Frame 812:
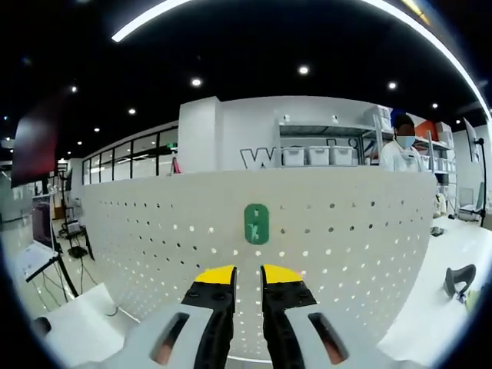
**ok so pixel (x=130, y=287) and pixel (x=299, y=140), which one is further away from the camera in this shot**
pixel (x=299, y=140)

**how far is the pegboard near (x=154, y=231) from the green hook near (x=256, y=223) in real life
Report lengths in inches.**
5.7 inches

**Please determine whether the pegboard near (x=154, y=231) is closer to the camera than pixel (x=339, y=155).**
yes

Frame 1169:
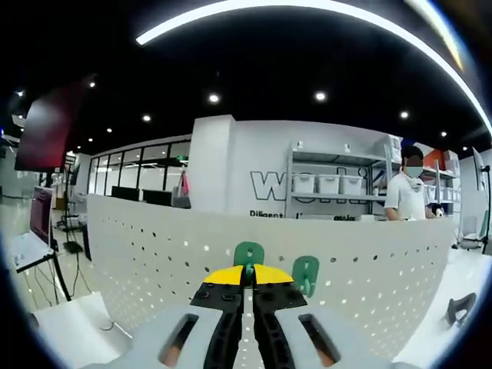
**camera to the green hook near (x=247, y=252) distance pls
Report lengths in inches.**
4.9 inches

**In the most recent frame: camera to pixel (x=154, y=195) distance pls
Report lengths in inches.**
124.6 inches

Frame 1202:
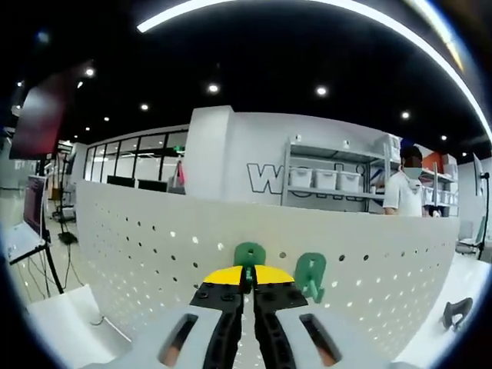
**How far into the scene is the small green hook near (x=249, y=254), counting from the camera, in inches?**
4.8 inches

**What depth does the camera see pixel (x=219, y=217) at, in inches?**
5.2 inches

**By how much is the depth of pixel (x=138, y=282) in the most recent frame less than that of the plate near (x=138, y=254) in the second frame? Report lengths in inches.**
1.2 inches

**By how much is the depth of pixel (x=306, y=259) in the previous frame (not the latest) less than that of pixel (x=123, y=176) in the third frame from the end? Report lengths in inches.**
138.7 inches

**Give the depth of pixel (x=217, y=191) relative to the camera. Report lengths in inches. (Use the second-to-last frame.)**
96.5 inches

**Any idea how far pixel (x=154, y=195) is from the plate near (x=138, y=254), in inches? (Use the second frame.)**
139.9 inches

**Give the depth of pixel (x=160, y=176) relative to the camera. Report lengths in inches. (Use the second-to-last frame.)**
138.6 inches

